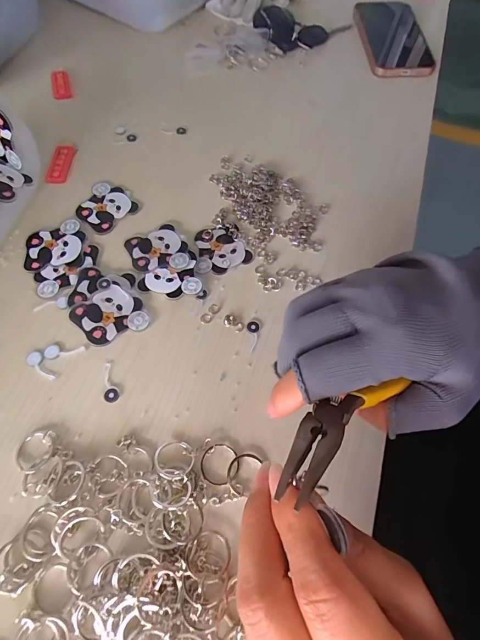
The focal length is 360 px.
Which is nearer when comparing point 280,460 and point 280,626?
point 280,626

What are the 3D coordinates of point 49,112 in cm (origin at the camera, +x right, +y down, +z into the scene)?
(-19.3, -21.0, 36.0)

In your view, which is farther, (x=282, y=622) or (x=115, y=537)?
(x=115, y=537)

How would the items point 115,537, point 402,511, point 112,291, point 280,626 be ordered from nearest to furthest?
1. point 280,626
2. point 115,537
3. point 402,511
4. point 112,291

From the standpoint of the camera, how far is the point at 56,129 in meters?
0.35

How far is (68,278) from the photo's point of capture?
28.1cm

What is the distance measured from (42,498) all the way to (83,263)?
17.0 cm

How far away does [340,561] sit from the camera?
0.11 m

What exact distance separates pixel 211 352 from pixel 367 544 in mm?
153

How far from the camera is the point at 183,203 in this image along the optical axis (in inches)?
12.58

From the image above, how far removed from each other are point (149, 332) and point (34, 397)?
8.7 centimetres

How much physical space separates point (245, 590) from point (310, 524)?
3.0 centimetres

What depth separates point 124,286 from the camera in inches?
10.87

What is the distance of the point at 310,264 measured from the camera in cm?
29.3

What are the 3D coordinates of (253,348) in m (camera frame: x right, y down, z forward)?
(0.010, 0.021, 0.260)

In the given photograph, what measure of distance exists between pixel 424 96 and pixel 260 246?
0.33 m

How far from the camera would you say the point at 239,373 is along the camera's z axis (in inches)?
9.86

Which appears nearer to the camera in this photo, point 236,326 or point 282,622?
point 282,622

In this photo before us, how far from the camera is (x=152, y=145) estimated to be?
354 millimetres

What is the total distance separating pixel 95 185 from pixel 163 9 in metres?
0.27

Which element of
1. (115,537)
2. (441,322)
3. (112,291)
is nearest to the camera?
(441,322)

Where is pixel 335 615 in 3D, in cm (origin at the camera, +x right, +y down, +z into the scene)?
(2.8, 8.7, 10.5)

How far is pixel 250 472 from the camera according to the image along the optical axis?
0.22 metres
